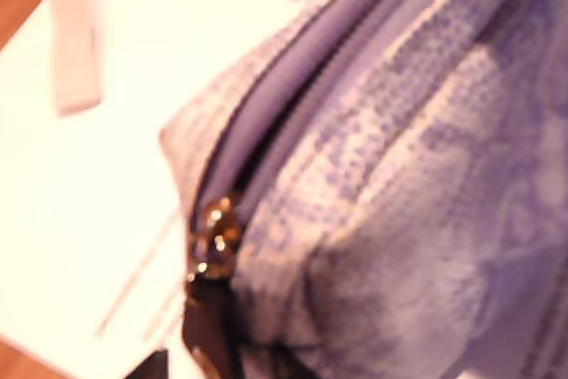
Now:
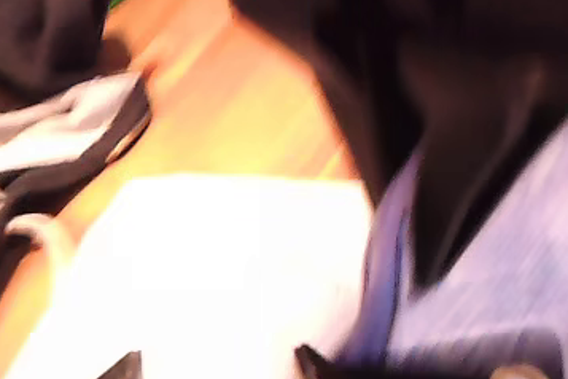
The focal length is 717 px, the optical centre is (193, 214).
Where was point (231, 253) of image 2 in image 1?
out of view
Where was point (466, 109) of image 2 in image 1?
out of view
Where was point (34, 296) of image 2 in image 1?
out of view
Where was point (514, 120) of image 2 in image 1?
moved
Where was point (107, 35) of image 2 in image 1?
out of view
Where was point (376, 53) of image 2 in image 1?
out of view
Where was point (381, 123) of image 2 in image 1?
out of view
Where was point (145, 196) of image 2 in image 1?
out of view
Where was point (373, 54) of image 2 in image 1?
out of view
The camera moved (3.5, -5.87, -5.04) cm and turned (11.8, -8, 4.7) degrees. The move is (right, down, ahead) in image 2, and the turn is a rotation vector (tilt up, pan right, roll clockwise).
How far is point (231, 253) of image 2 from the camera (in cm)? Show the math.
Same point in image 1: out of view, so can't triangulate
Depth by eye ≈ 31.0 cm
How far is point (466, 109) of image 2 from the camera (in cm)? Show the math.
Same point in image 1: out of view, so can't triangulate
Depth by eye ≈ 13.7 cm
